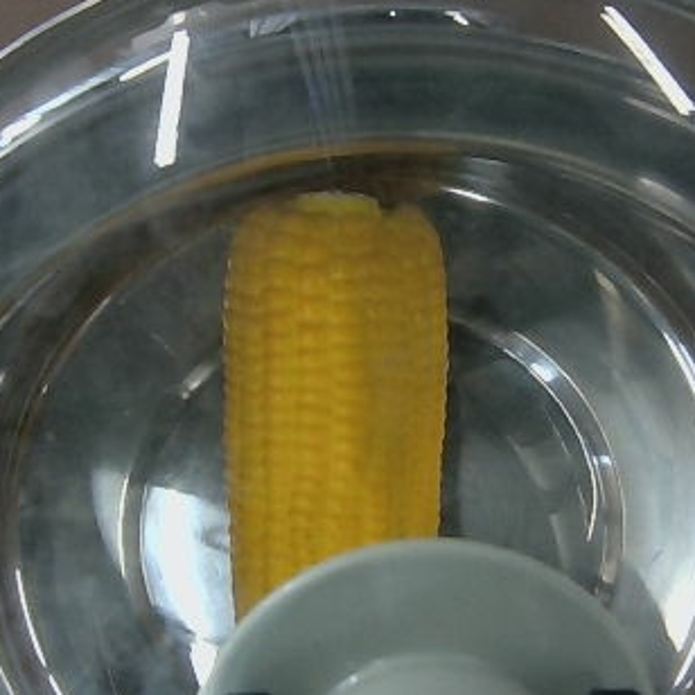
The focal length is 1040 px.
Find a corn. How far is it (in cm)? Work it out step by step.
Pixel: (328, 389)
Endpoints: (224, 406), (445, 406)
Apparent span = 445 − 224 = 221 px
Real span ≈ 5.0 cm
Depth = focal length × real span / apparent span = 1040 × 5.0 / 221 = 23.5 cm
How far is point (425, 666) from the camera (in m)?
0.141
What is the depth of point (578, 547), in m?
0.291
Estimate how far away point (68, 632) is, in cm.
25.6
